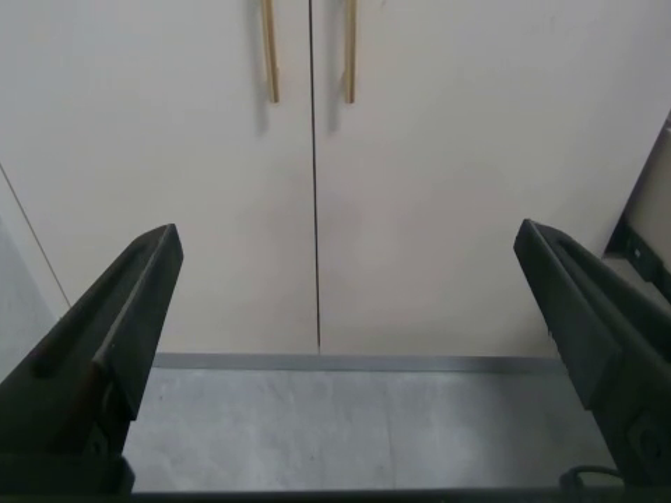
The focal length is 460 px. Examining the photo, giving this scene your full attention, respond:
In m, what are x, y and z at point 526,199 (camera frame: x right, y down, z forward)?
(0.240, -0.066, 0.591)

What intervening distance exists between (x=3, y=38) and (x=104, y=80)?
4.02 inches

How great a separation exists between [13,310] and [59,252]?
10.6 centimetres

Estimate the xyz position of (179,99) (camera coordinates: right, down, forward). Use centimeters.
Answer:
(-17.3, -16.8, 50.3)

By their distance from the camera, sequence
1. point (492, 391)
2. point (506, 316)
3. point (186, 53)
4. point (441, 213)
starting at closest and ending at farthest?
point (186, 53)
point (441, 213)
point (506, 316)
point (492, 391)

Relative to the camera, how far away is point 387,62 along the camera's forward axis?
0.48m

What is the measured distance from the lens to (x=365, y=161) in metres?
0.56

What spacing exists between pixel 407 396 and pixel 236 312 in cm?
35.8

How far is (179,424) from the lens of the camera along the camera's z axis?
31.30 inches

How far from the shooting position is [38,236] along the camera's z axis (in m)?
0.62

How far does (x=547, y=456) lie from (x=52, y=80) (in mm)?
893

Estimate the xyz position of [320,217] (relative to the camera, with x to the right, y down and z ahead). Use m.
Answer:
(-0.020, -0.045, 0.608)

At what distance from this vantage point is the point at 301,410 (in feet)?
2.70

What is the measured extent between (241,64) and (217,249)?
10.15 inches

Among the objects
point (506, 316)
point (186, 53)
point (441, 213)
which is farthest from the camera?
point (506, 316)

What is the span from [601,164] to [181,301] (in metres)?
0.60

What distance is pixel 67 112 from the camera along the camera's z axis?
0.51 meters

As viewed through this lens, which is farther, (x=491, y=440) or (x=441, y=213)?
(x=491, y=440)

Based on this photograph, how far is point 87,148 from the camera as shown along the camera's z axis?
0.54 meters

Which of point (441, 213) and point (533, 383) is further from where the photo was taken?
point (533, 383)

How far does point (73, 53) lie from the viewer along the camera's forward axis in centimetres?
47.1

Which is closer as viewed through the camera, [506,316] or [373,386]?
[506,316]

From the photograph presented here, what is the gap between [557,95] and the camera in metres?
0.51
